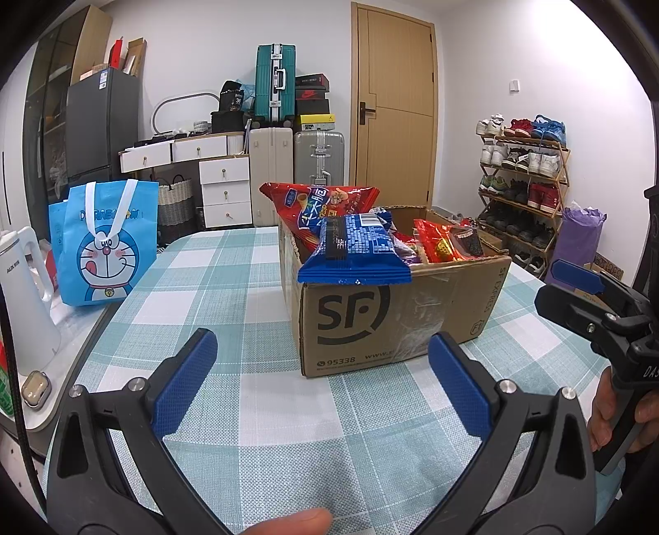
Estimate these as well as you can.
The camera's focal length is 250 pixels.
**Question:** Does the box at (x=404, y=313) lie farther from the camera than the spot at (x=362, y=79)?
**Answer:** No

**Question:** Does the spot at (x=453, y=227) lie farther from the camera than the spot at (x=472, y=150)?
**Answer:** No

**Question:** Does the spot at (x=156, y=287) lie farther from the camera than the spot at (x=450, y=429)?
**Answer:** Yes

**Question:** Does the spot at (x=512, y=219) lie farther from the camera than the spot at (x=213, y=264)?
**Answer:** Yes

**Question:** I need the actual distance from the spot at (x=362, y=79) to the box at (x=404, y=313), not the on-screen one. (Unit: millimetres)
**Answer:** Around 2841 mm

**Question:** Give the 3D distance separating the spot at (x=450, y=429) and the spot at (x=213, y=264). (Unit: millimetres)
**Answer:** Around 491 mm

